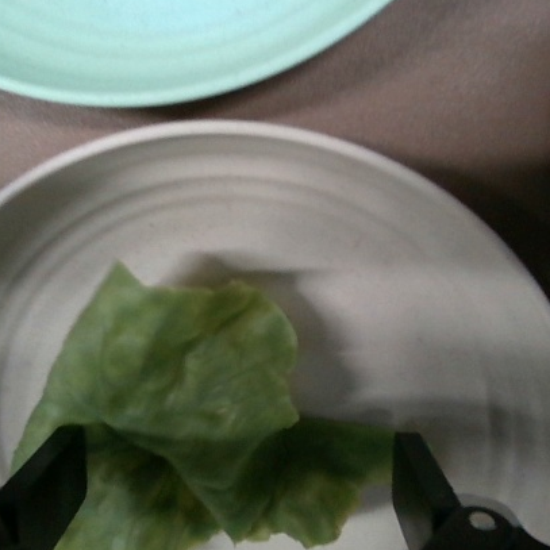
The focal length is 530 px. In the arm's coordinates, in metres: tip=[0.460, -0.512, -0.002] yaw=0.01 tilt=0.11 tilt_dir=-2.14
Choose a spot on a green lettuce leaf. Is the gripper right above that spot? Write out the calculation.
Green lettuce leaf: pixel (196, 430)
Where the gripper would land: (240, 456)
Gap right in the picture ≈ -0.007 m
Gap up in the picture ≈ 0.025 m
Picture right, in the arm's axes = (cos(yaw), sin(yaw)) = (cos(0.01), sin(0.01)) = (1.000, 0.010)
Picture up, in the arm's axes = (-sin(yaw), cos(yaw)) = (-0.010, 1.000)
Move = gap right * picture right + gap up * picture up = -0.007 * (1.000, 0.010) + 0.025 * (-0.010, 1.000) = (-0.007, 0.025) m
New position = tip + move = (0.460, -0.512) + (-0.007, 0.025) = (0.453, -0.487) m
Distance to move = sqrt((-0.007)^2 + 0.025^2) = 0.026 m
Lined up (within 0.02 m)? 0.026 >= 0.02, so no
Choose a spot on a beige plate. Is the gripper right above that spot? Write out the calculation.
Beige plate: pixel (430, 280)
Where the gripper would land: (240, 456)
Gap right in the picture ≈ 0.054 m
Gap up in the picture ≈ 0.058 m
Picture right, in the arm's axes = (cos(yaw), sin(yaw)) = (cos(0.01), sin(0.01)) = (1.000, 0.010)
Picture up, in the arm's axes = (-sin(yaw), cos(yaw)) = (-0.010, 1.000)
Move = gap right * picture right + gap up * picture up = 0.054 * (1.000, 0.010) + 0.058 * (-0.010, 1.000) = (0.053, 0.059) m
New position = tip + move = (0.460, -0.512) + (0.053, 0.059) = (0.513, -0.453) m
Distance to move = sqrt(0.053^2 + 0.059^2) = 0.079 m
Lined up (within 0.02 m)? 0.079 >= 0.02, so no
